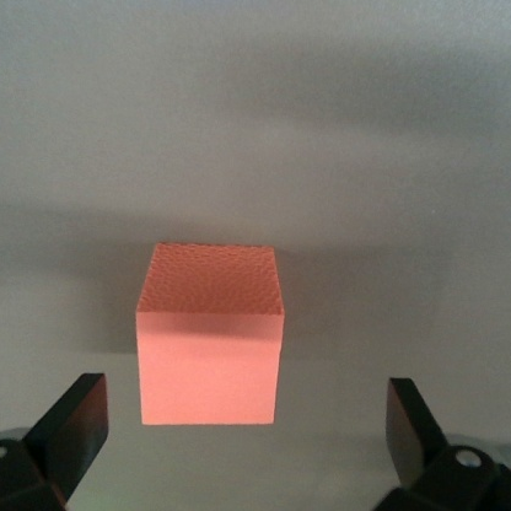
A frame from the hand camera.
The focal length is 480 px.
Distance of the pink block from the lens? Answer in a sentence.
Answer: It's 19.6 centimeters away.
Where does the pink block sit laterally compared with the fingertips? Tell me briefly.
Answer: Looks like 1.8 centimeters left.
